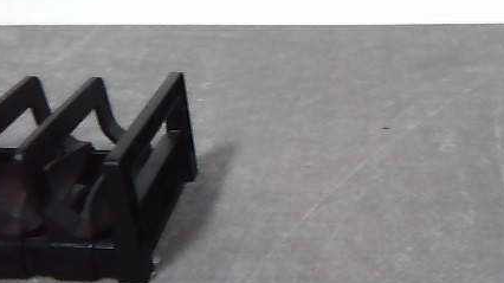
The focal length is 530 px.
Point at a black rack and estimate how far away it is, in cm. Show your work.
Pixel: (58, 207)
Edge pixels: (64, 103), (64, 278)
Span in the image = 278 - 103 = 175 px
True span ≈ 9.9 cm
Distance = focal length · true span / span in the image = 530 · 9.9 / 175 = 30.0 cm
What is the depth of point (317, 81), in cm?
53.4
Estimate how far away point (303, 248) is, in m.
0.320
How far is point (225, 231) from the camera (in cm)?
33.5
